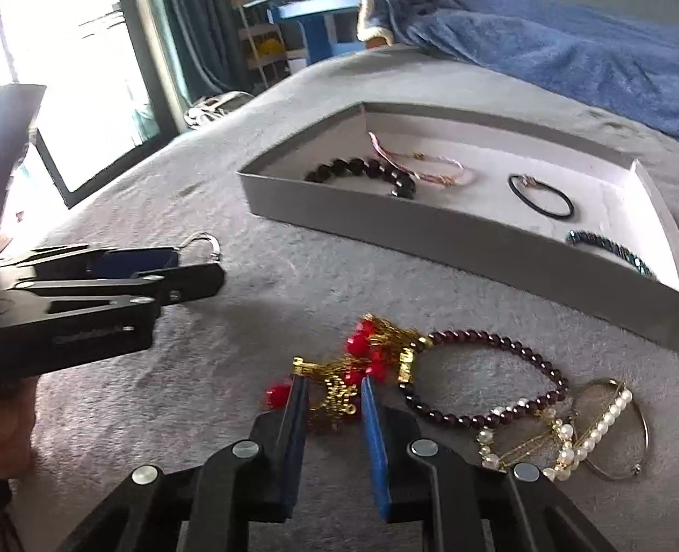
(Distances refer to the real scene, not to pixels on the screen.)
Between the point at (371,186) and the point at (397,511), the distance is 22.1 cm.
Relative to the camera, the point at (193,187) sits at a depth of 29.7 cm.
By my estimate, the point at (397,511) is 5.9 cm from the camera.
